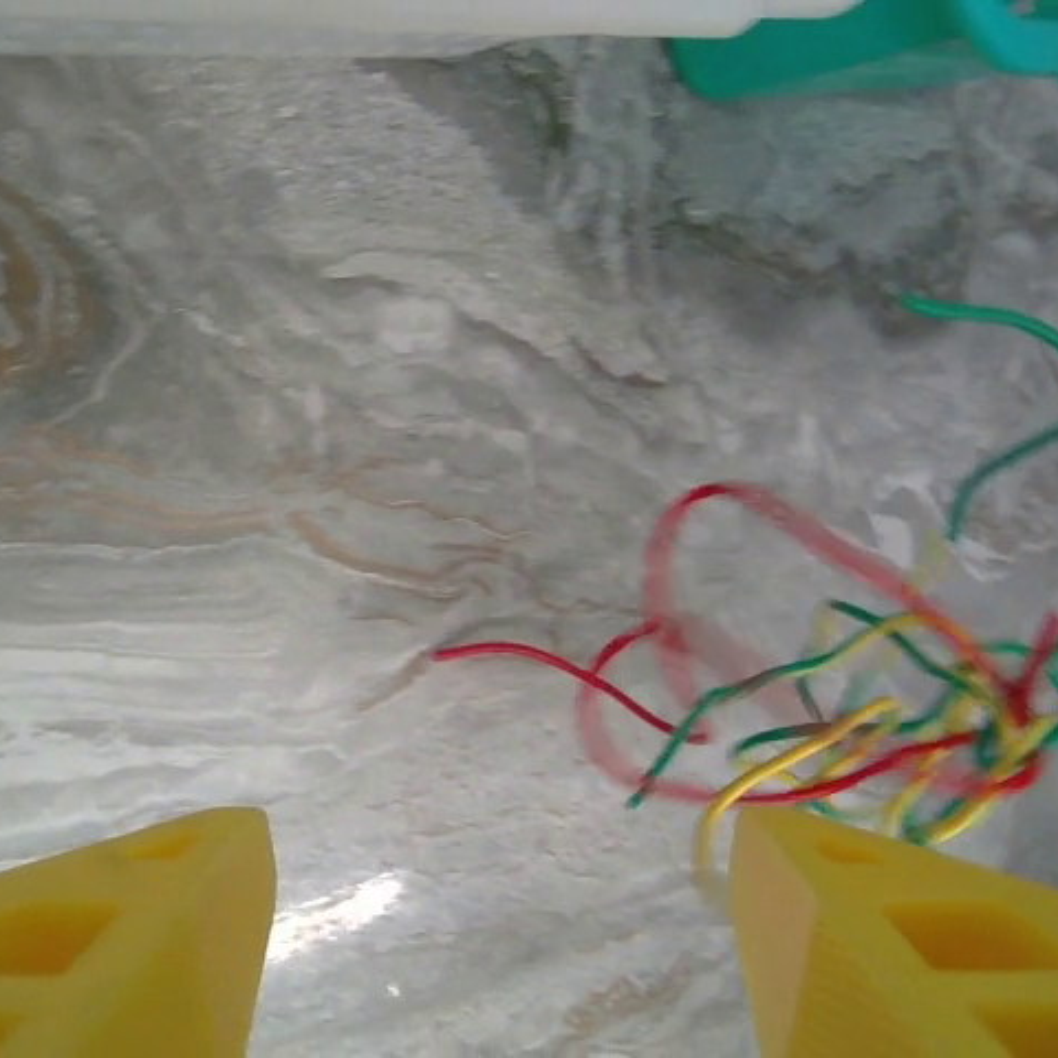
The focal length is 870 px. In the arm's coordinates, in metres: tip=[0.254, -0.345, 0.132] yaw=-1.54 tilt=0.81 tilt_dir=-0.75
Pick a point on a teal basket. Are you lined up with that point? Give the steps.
Teal basket: pixel (891, 45)
Spot straight below the gripper: (177, 732)
Offset right in the picture ≈ 0.157 m
Offset up in the picture ≈ 0.177 m
Picture right, in the arm's axes = (cos(yaw), sin(yaw)) = (cos(-1.54), sin(-1.54)) = (0.031, -1.000)
Picture up, in the arm's axes = (-sin(yaw), cos(yaw)) = (1.000, 0.031)
Move = offset right × picture right + offset up × picture up = 0.157 × (0.031, -1.000) + 0.177 × (1.000, 0.031) = (0.182, -0.152) m
Target = tip + move = (0.254, -0.345) + (0.182, -0.152) = (0.436, -0.497) m
Distance to move = √(0.182² + (-0.152)²) = 0.237 m
Lined up (within 0.02 m)? 0.237 ≥ 0.02, so no
